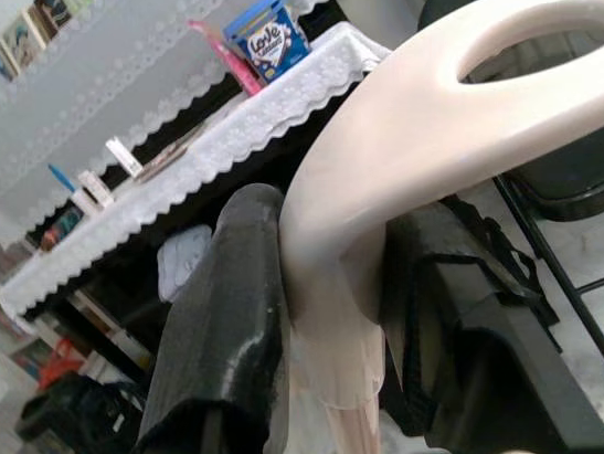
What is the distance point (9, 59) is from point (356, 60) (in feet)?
4.363

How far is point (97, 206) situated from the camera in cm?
137.0

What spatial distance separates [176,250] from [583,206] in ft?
3.223

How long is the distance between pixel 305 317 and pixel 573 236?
125.2 centimetres

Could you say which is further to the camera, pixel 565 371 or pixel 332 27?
pixel 332 27

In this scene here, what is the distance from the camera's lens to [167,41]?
125.2 cm

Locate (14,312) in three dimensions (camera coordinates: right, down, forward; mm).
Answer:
(-946, 280, 1440)

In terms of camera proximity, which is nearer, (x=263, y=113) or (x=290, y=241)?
(x=290, y=241)

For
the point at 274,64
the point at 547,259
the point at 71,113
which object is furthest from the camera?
the point at 71,113

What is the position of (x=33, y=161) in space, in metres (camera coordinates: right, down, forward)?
(-0.913, -0.221, 1.470)

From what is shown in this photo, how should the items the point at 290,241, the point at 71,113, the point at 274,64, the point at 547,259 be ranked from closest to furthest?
the point at 290,241 → the point at 547,259 → the point at 274,64 → the point at 71,113

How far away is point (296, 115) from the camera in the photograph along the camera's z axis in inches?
41.55

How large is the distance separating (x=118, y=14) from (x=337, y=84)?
2.285ft

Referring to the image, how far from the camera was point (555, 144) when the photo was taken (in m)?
0.071

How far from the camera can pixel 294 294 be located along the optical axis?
0.079 metres

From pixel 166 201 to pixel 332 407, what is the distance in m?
1.153

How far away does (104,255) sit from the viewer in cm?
130.2

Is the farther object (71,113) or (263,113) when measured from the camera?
(71,113)

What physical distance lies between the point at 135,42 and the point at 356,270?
4.579ft

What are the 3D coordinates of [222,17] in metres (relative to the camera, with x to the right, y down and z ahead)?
(-0.221, -0.582, 1.208)

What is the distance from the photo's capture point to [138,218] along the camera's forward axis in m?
1.230

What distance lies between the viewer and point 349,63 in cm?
99.5

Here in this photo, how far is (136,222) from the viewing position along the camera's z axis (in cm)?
123.6
